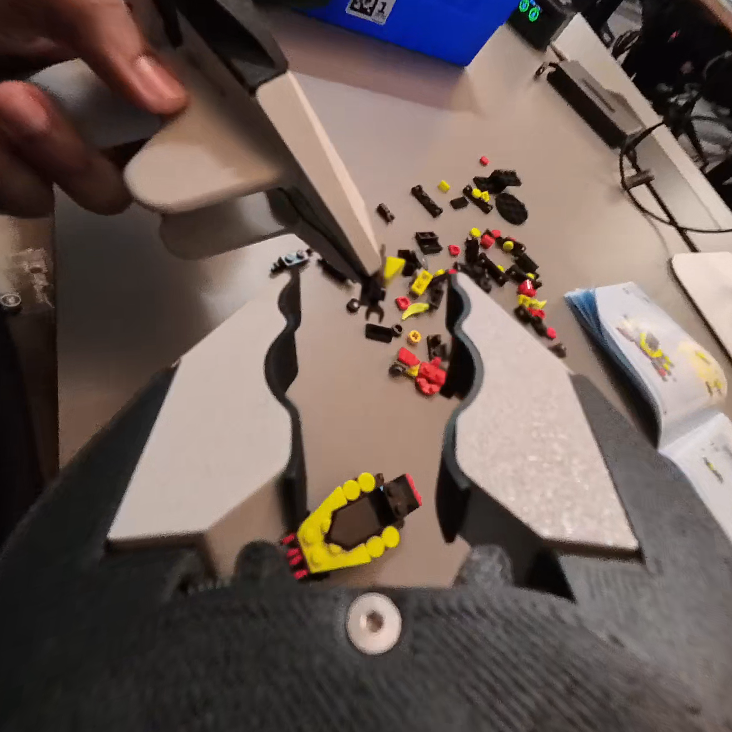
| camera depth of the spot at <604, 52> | 0.661m. |
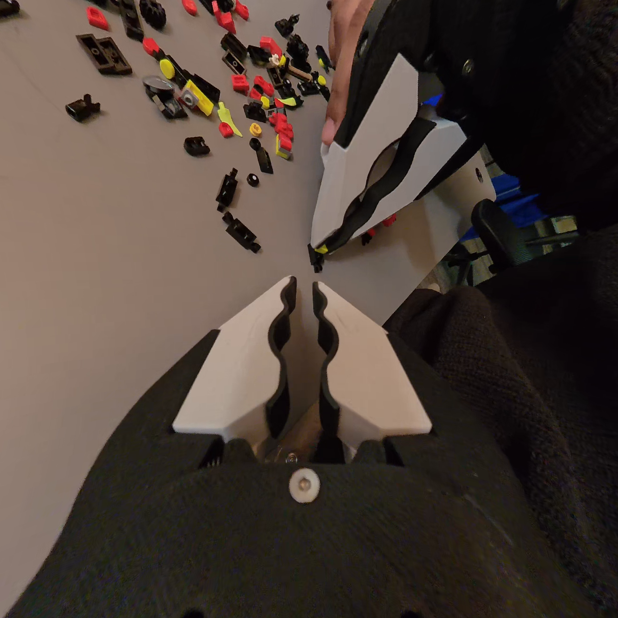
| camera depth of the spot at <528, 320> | 0.218m. |
